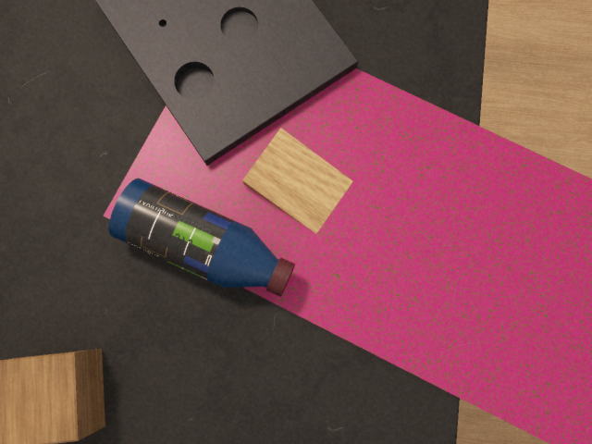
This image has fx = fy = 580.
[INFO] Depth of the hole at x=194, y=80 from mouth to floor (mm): 13 millimetres
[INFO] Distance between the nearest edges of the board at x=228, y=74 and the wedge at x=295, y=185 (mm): 13 millimetres
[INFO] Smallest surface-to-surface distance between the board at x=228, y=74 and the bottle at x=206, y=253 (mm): 40 millimetres
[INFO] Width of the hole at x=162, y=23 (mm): 7 millimetres
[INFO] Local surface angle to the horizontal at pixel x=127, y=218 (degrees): 21 deg
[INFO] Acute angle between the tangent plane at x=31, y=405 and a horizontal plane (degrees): 0 deg
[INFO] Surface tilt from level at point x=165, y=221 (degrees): 2 deg
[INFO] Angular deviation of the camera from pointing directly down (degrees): 10 deg
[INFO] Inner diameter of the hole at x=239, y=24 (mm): 35 millimetres
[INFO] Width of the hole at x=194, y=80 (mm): 36 millimetres
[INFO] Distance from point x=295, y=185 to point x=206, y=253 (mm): 107 millimetres
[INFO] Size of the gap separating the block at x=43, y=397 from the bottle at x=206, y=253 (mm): 91 millimetres
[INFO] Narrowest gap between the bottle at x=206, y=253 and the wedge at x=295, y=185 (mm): 34 millimetres
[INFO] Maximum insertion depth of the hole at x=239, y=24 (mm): 8 millimetres
